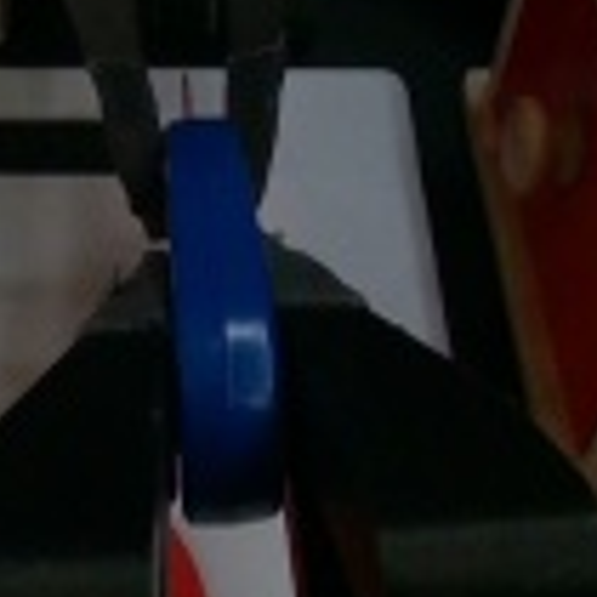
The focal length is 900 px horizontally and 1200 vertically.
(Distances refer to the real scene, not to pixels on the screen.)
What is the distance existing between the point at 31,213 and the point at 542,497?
302mm

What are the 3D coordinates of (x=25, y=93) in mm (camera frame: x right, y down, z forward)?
(-122, -68, 385)

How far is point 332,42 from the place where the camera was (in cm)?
42.6

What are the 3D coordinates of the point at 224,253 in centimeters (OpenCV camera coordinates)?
(-1.0, -0.4, 11.4)

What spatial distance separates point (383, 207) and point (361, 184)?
0.012 meters

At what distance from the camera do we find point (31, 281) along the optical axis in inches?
13.13

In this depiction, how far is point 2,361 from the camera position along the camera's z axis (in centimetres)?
31.4

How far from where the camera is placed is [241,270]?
0.112 meters

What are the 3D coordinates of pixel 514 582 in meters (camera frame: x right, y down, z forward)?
(0.017, 0.017, 0.077)

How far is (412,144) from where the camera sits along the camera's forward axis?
396mm

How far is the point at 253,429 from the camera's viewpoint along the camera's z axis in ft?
0.345

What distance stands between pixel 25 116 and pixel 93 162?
1.51 inches

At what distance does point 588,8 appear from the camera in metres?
0.308

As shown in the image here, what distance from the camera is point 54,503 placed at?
2.98 inches

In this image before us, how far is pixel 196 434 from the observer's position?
0.344ft
